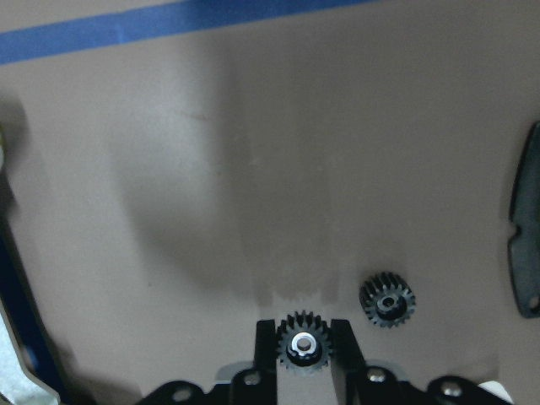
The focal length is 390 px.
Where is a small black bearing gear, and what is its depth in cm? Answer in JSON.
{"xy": [386, 299], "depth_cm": 17.0}
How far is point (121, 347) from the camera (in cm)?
17.6
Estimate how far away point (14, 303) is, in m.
0.164
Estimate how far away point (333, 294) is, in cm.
17.3
